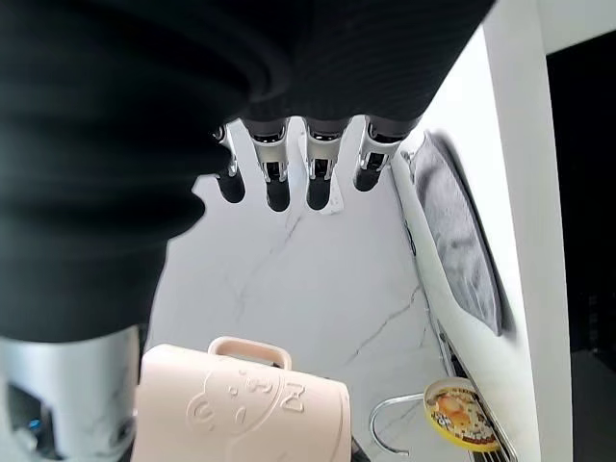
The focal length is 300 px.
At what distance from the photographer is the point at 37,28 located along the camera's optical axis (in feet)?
0.106

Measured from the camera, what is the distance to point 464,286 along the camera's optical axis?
0.451m

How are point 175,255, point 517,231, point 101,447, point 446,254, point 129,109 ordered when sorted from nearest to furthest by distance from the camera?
1. point 129,109
2. point 101,447
3. point 517,231
4. point 446,254
5. point 175,255

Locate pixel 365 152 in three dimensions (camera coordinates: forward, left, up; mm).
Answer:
(151, -36, 47)

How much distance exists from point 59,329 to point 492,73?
1.040 feet

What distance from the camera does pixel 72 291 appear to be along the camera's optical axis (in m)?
0.050

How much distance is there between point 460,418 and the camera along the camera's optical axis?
711mm

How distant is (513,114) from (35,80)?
32.0cm

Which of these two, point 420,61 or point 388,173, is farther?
point 388,173

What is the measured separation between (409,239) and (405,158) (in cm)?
33.9

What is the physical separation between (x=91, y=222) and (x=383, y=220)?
87.5 cm

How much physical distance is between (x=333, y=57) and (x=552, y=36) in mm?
328

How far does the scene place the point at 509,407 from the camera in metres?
0.457

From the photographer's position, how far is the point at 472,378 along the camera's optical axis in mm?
629

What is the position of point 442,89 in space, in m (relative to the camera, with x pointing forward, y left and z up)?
(0.340, -0.166, 0.177)

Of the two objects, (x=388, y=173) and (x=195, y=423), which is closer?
(x=195, y=423)

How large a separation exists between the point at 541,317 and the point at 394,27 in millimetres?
377

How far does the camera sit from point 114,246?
49 mm

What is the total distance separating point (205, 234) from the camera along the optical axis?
0.951 m

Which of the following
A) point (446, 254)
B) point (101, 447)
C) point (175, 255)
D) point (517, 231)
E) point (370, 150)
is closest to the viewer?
point (101, 447)

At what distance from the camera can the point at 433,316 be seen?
0.898m

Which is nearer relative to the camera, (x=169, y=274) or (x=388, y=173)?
(x=388, y=173)

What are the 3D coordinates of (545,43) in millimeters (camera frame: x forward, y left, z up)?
(260, -219, 177)
